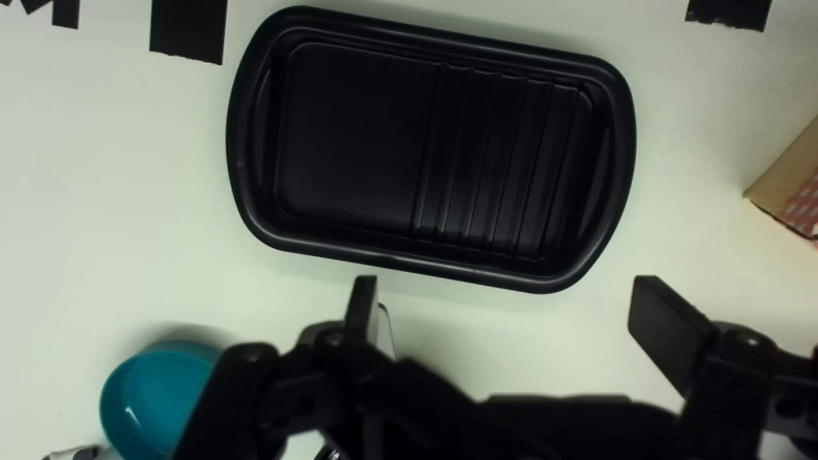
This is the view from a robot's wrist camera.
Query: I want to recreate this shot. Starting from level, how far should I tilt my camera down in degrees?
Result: 76°.
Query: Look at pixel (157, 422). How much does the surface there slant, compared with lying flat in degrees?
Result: 3°.
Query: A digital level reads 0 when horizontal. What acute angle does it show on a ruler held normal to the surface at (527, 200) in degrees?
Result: 89°.
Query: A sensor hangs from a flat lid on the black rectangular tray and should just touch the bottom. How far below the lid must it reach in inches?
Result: 1.1 inches.
